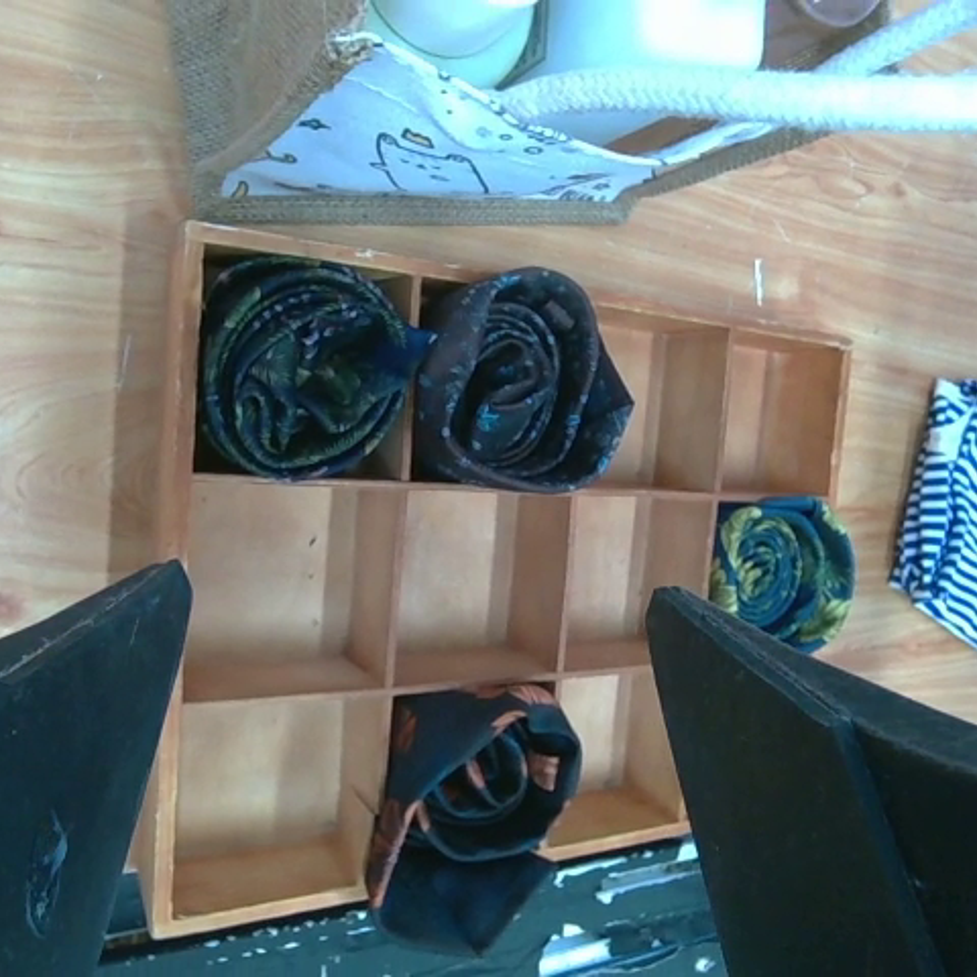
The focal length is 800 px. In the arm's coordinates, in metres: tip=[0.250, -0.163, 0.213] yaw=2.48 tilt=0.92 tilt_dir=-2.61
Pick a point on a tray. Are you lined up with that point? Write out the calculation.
Tray: pixel (355, 591)
Where the gripper would land if it went straight down: (211, 517)
Error right in the image ≈ 0.063 m
Error up in the image ≈ -0.033 m
Image right, in the arm's axes = (cos(yaw), sin(yaw)) = (cos(2.48), sin(2.48)) = (-0.789, 0.614)
Image up, in the arm's axes = (-sin(yaw), cos(yaw)) = (-0.614, -0.789)
Move = error right × image right + error up × image up = 0.063 × (-0.789, 0.614) + (-0.033) × (-0.614, -0.789) = (-0.029, 0.065) m
Target = tip + move = (0.250, -0.163) + (-0.029, 0.065) = (0.221, -0.098) m
Length of the move = √((-0.029)² + 0.065²) = 0.071 m
Lined up (within 0.02 m)? 0.071 ≥ 0.02, so no
